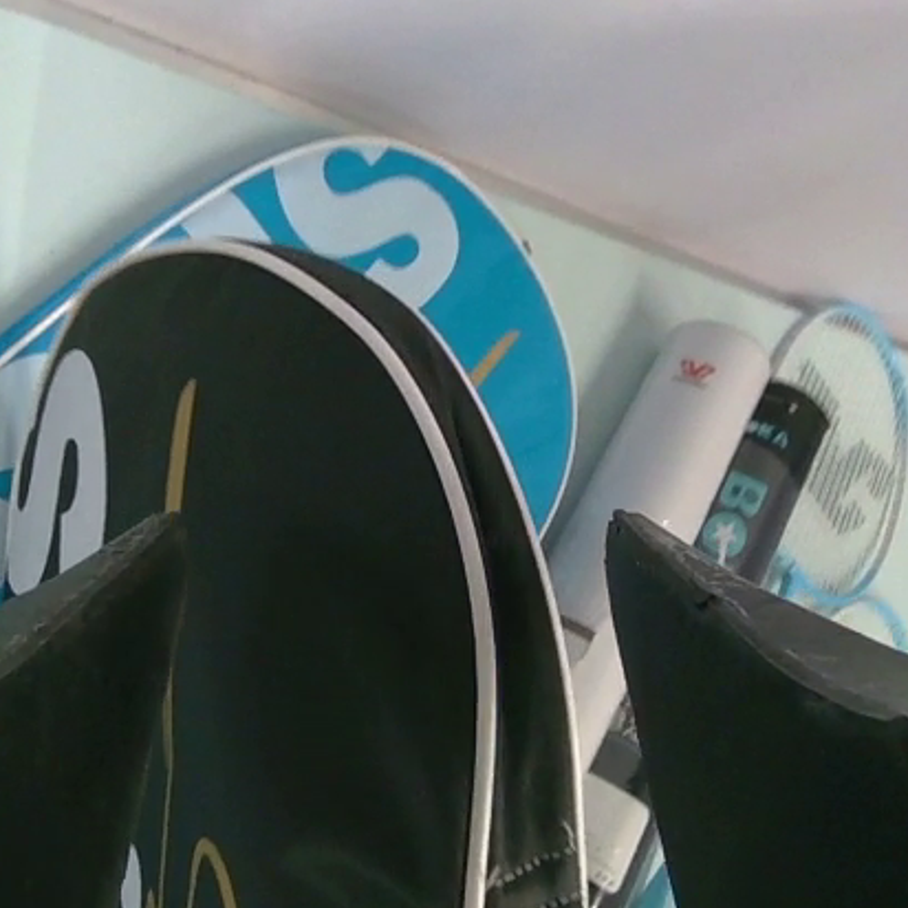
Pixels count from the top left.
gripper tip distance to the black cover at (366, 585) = 14 millimeters
